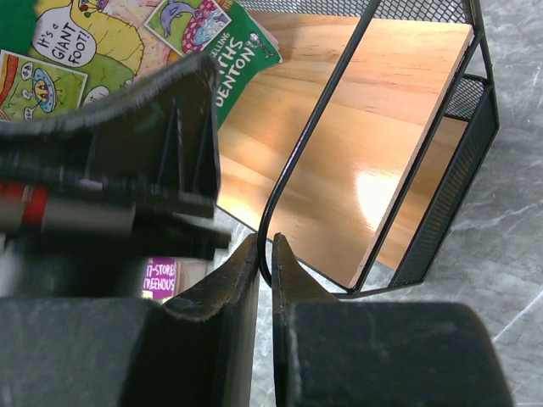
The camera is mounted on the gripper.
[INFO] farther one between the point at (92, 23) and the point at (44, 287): The point at (92, 23)
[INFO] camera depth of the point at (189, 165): 16.2 centimeters
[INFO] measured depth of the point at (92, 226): 10.3 centimeters
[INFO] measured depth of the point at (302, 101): 22.1 centimeters
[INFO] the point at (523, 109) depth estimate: 28.7 centimeters
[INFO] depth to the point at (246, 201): 23.8 centimeters
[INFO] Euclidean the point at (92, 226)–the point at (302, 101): 15.8 centimeters
